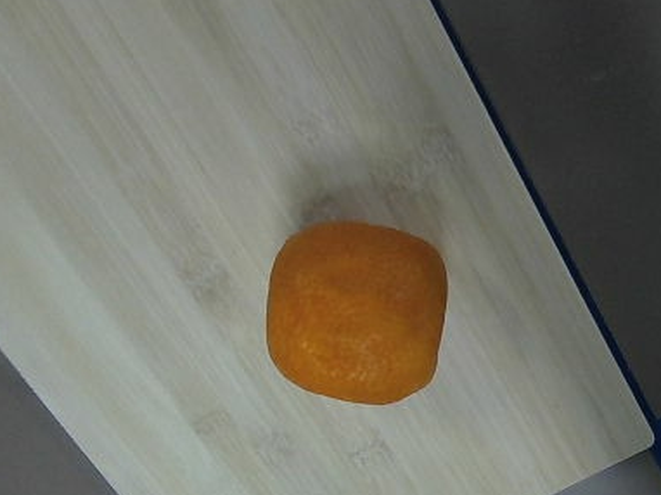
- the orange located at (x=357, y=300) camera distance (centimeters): 25.8
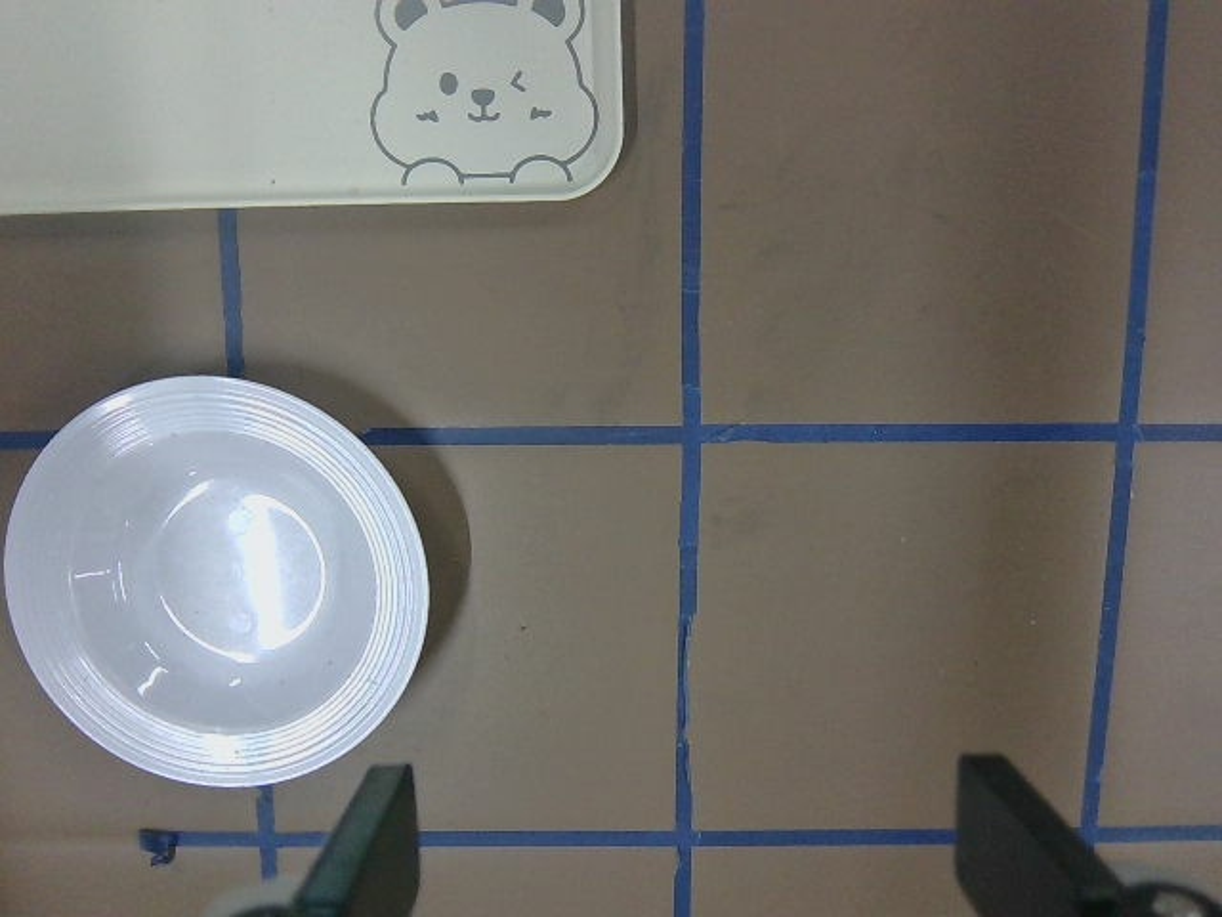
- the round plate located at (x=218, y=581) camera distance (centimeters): 48.9
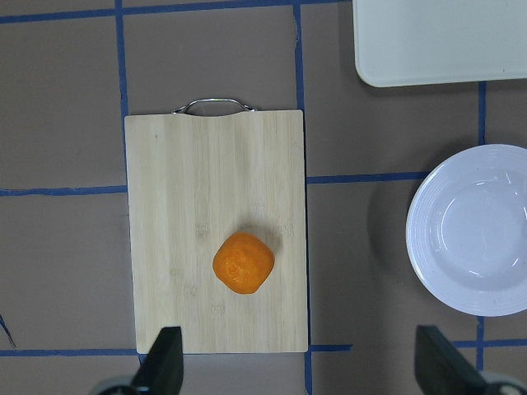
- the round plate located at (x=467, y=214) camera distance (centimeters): 51.5
